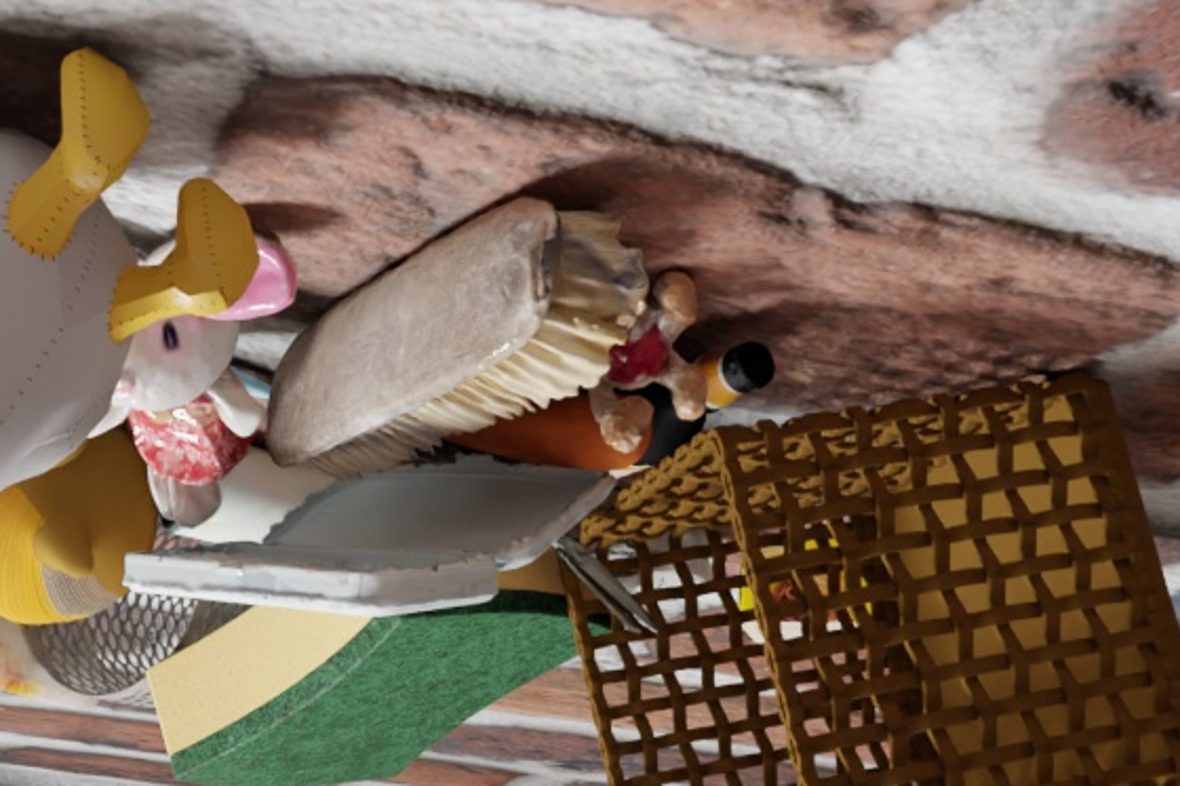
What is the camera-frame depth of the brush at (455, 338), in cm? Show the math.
Edges: (265, 431), (648, 277)
Real size across the view ≈ 19.4 cm
Apparent size = √((648 − 265)² + (431 − 277)²) = 413 px
Focal length ≈ 1930 px
Distance from the camera = focal length × real size / apparent size = 1930 × 19.4 / 413 = 90.7 cm
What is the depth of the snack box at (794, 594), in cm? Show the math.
Edges: (735, 602), (845, 580)
Real size across the view ≈ 7.6 cm
Apparent size = √((845 − 735)² + (602 − 580)²) = 112 px
Distance from the camera = focal length × real size / apparent size = 1930 × 7.6 / 112 = 131.0 cm
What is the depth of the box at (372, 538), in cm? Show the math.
Edges: (127, 556), (602, 504)
Real size across the view ≈ 24.4 cm
Apparent size = √((602 − 127)² + (556 − 504)²) = 478 px
Distance from the camera = focal length × real size / apparent size = 1930 × 24.4 / 478 = 98.5 cm
